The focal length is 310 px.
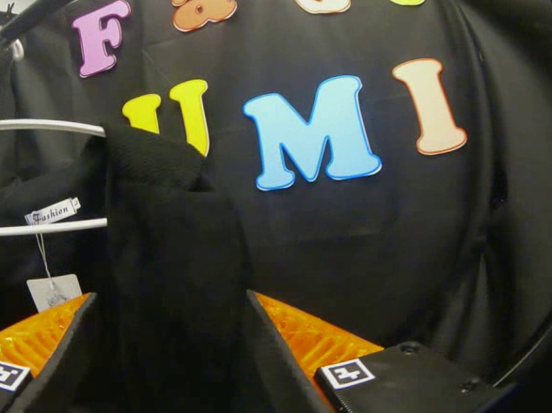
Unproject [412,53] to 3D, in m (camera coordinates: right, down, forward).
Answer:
(0.456, -0.475, 0.738)

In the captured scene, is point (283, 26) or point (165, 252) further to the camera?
point (283, 26)

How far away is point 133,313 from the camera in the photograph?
21.8cm

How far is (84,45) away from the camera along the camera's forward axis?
2.739 ft

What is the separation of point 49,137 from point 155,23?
63.1cm

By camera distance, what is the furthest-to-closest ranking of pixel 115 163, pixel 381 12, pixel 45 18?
pixel 381 12 → pixel 115 163 → pixel 45 18

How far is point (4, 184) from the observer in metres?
0.779

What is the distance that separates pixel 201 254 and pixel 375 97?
0.744m

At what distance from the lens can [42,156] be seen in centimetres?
82.3

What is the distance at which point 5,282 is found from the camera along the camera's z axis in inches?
7.23

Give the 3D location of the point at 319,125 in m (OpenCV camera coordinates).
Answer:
(0.129, -0.245, 0.809)

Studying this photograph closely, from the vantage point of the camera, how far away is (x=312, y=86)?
80.3 centimetres

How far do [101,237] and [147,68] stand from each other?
907 millimetres

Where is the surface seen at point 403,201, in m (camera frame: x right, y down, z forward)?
(0.359, -0.005, 0.787)

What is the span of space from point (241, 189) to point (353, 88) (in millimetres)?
458

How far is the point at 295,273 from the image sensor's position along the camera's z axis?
0.848m

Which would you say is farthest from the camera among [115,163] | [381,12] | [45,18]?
[381,12]

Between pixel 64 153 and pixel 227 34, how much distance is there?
2.426 ft

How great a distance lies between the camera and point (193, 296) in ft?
0.758

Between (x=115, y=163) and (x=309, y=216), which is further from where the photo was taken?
(x=309, y=216)

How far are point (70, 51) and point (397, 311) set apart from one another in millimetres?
1583

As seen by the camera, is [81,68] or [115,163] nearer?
[115,163]

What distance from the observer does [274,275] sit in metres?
0.856
